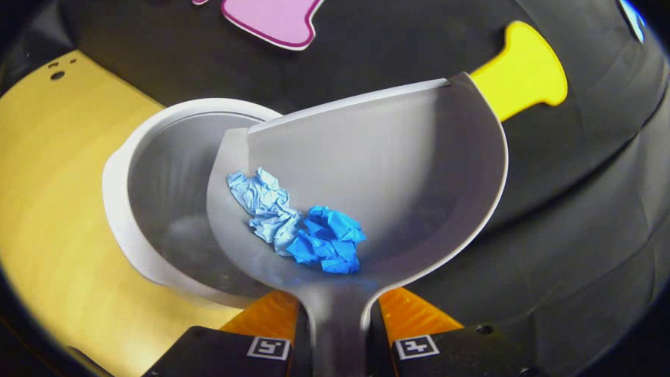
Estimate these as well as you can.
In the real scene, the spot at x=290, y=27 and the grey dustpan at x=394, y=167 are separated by 9.9 inches, point to point.
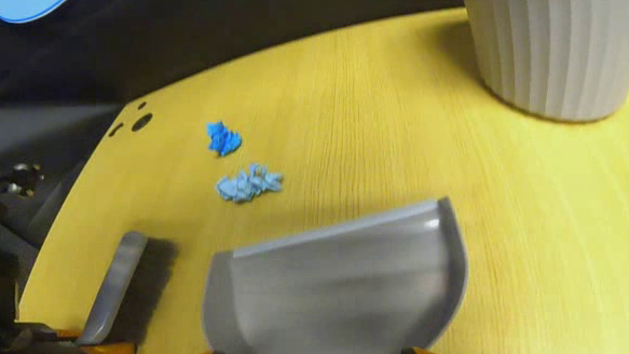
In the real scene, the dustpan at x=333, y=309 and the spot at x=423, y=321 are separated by 2.7 inches, point to point.
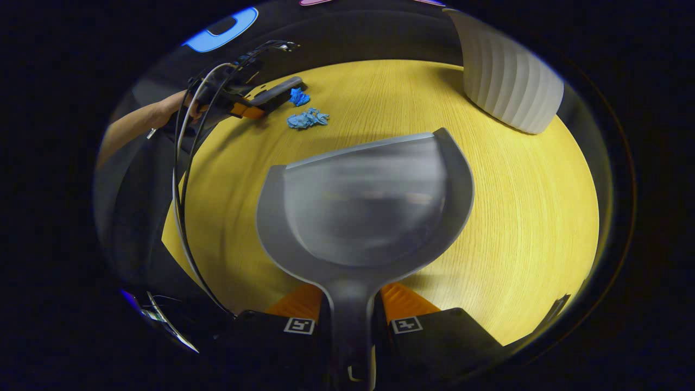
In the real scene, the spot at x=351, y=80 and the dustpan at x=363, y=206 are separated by 14.6 inches, point to point.
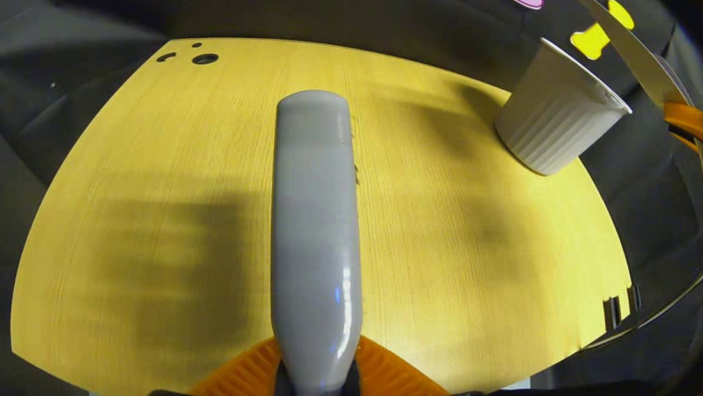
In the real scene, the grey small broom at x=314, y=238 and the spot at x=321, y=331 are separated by 1.6 inches, point to point.
